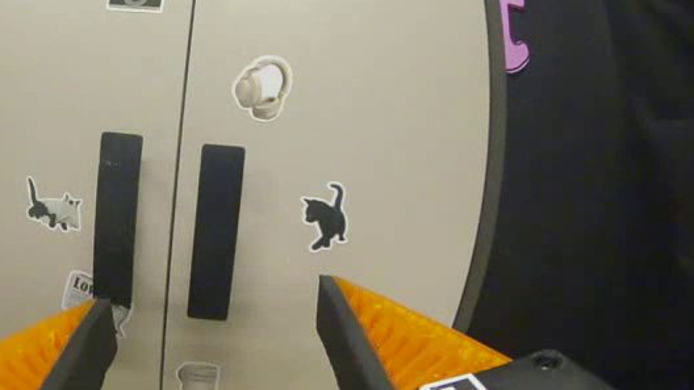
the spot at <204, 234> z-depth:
0.28m
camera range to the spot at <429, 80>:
0.34m
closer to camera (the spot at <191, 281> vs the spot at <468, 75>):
the spot at <191, 281>
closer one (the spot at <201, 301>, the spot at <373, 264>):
the spot at <201, 301>
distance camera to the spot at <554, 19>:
0.94m
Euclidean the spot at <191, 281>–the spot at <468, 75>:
0.29m
